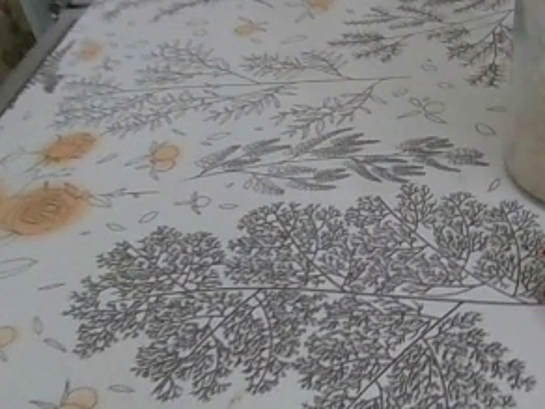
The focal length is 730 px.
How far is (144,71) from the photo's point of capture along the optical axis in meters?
0.348

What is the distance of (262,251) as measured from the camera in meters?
0.243

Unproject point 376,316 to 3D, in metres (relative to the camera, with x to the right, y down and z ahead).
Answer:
(0.031, 0.033, 0.214)

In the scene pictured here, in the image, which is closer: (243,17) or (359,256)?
(359,256)

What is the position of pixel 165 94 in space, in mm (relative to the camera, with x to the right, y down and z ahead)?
(-48, -49, 330)

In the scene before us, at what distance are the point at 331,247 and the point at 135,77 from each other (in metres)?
0.154

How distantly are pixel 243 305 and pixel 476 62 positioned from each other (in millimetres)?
155

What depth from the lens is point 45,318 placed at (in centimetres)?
23.6

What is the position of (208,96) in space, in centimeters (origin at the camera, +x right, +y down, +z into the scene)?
(-2.8, -4.7, 32.3)

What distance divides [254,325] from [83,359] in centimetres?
5.4

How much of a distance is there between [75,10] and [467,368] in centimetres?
32.1

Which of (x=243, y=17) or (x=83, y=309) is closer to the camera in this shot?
(x=83, y=309)

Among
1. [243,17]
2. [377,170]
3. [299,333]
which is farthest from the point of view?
[243,17]

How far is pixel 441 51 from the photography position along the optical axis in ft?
1.047

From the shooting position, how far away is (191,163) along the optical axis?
0.942ft

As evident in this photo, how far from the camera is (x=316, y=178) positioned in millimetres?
267

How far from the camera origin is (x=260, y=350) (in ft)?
0.695

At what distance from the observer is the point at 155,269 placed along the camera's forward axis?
0.245 meters

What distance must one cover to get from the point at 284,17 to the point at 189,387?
0.217 metres

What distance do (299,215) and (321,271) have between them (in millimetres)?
28

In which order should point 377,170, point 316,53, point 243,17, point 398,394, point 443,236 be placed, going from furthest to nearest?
1. point 243,17
2. point 316,53
3. point 377,170
4. point 443,236
5. point 398,394

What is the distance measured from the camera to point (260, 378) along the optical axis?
20.4cm

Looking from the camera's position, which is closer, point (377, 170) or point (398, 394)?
point (398, 394)
